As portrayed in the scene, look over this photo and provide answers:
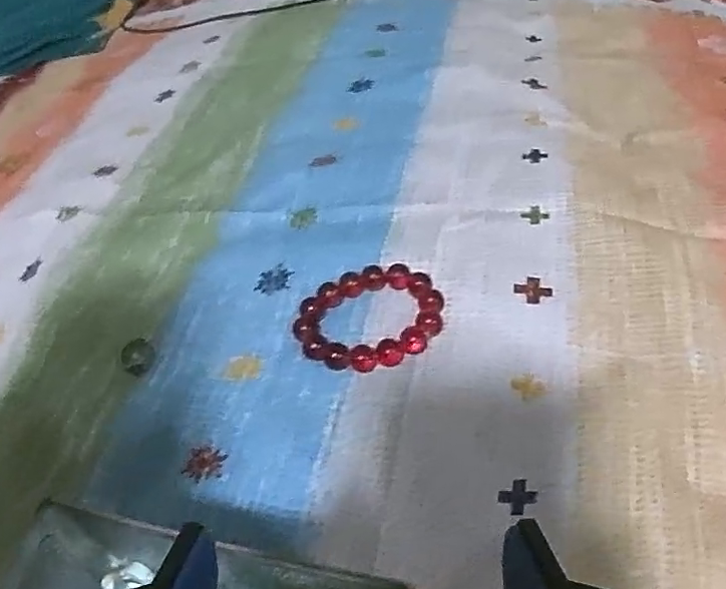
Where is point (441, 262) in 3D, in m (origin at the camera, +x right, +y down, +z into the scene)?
(0.043, -0.018, 0.336)

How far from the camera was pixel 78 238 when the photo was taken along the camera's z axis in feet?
1.341

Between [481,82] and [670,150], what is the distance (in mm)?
161

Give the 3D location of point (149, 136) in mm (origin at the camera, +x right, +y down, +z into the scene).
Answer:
(-180, -139, 497)

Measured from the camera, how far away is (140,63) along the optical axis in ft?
2.039

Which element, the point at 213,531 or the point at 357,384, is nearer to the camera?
the point at 213,531

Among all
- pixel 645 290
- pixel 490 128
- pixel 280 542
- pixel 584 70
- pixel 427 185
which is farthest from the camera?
pixel 584 70

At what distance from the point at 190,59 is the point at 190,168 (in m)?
0.219

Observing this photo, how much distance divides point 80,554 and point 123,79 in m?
0.535

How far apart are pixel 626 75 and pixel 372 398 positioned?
372 millimetres

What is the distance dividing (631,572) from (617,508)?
0.094ft

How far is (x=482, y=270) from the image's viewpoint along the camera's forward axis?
32.7cm

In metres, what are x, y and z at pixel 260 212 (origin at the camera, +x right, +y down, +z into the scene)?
(-0.066, -0.054, 0.396)

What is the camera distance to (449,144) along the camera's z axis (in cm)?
41.6

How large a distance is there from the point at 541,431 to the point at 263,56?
1.520ft

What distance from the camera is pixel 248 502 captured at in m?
0.256

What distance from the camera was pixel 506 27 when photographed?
0.556 m

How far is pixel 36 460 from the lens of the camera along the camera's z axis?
0.915 ft

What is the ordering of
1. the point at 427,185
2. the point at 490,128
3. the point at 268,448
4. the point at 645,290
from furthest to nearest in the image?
1. the point at 490,128
2. the point at 427,185
3. the point at 645,290
4. the point at 268,448

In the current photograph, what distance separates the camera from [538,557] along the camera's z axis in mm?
92

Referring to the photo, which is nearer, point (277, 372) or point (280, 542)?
point (280, 542)

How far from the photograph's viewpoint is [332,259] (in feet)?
1.158

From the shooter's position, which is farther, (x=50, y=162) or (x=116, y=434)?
(x=50, y=162)
